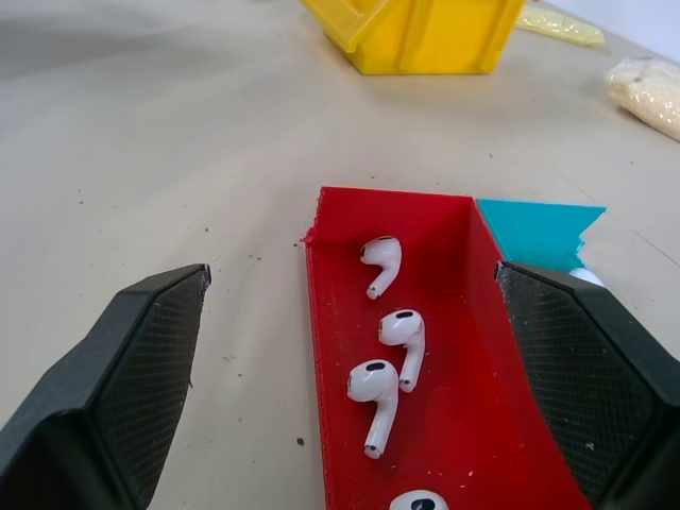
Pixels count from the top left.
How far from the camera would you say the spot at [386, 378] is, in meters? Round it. The spot at [386, 378] has a depth from the camera of 0.15 m.
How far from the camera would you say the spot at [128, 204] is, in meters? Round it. The spot at [128, 204] has a depth from the camera of 0.21 m.
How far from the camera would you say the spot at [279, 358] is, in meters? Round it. The spot at [279, 358] has a depth from the camera of 0.16 m.
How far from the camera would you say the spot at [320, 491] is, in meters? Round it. The spot at [320, 491] has a depth from the camera of 0.13 m.
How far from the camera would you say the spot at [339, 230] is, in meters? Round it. The spot at [339, 230] has a depth from the camera of 0.20 m.
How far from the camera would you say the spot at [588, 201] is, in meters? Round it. The spot at [588, 201] has a depth from the camera of 0.28 m.
